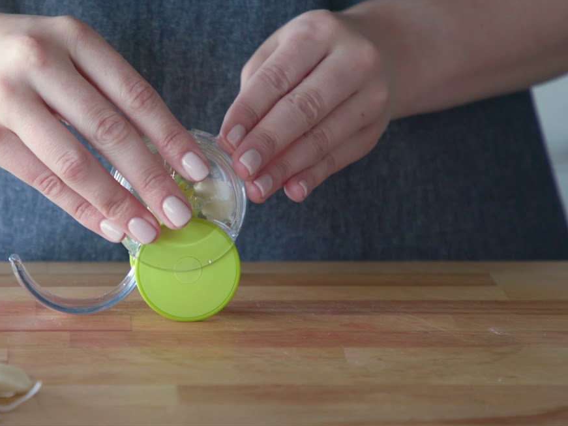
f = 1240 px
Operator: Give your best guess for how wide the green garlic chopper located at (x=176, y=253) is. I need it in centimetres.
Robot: 8.7 centimetres
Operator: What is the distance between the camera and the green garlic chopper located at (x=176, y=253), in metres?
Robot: 0.613 metres
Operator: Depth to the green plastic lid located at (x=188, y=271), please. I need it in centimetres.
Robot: 61.6 centimetres
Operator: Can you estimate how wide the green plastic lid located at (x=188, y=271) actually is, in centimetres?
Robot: 5.2 centimetres
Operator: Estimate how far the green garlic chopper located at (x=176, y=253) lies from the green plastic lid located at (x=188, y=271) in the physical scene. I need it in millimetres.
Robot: 12 millimetres
